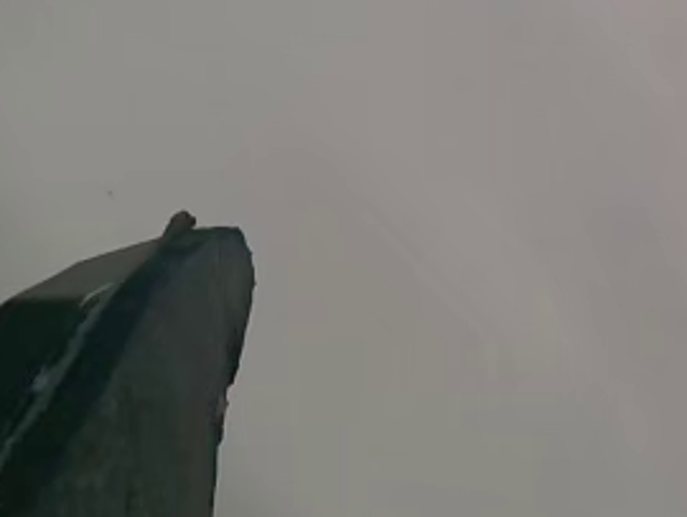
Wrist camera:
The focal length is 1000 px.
Estimate the distance between the camera and point 82,431. [millimetres] No need to be exact. Write numbers in words.
sixty-eight millimetres
Estimate the distance between the camera and point 187,462. [millimetres] No need to be exact. Write numbers in words.
eighty-five millimetres
Estimate the distance between the camera and point 209,235. [millimetres] No need to be exact. Write numbers in words.
ninety-seven millimetres
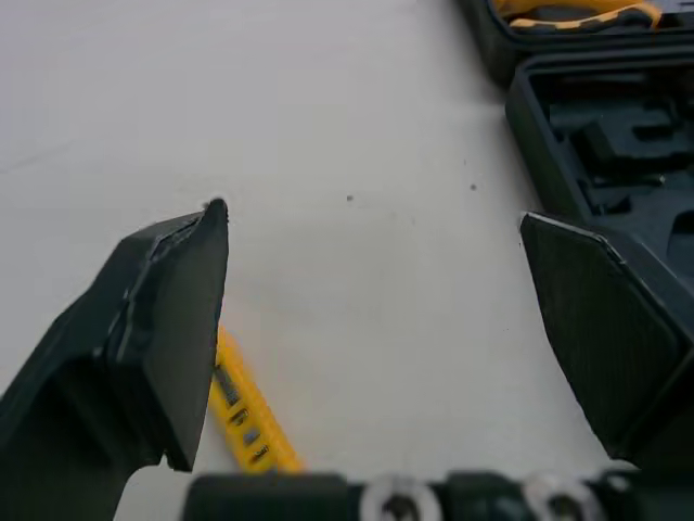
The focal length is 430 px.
Estimate the distance between the camera and the slim yellow tester @ 244,406. [millimetres] No need to be exact. Write numbers in words.
one hundred sixty-four millimetres
Estimate the distance between the camera and point 585,211. [millimetres] No need to be exact. Write numbers in words.
one hundred eighty-seven millimetres
Estimate the distance between the camera and point 594,297. [millimetres] No need to be exact. Write numbers in words.
seventy millimetres
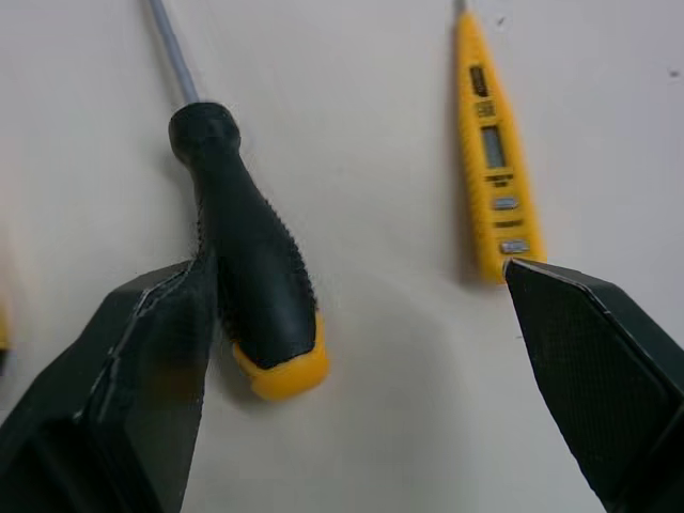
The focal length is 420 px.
Estimate the distance between the camera and the loose screwdriver @ 257,289. [millimetres] No need to be exact. Write numbers in words.
one hundred millimetres
Estimate the distance between the camera and point 593,471. [millimetres] No need to be exact. Write numbers in words.
sixty-seven millimetres
Estimate the distance between the camera and point 379,397. [millimetres] No need to be exact. Write numbers in words.
one hundred five millimetres
